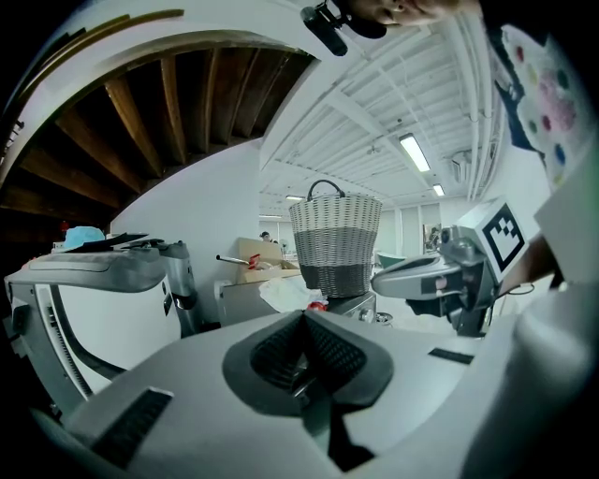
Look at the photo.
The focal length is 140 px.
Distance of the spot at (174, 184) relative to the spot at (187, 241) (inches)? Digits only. 25.6
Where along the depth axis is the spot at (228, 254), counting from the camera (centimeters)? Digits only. 159.3
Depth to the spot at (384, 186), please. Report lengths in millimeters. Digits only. 3658
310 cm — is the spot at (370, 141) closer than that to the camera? Yes
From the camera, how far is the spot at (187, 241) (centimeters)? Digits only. 130.7
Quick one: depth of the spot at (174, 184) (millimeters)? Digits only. 1176
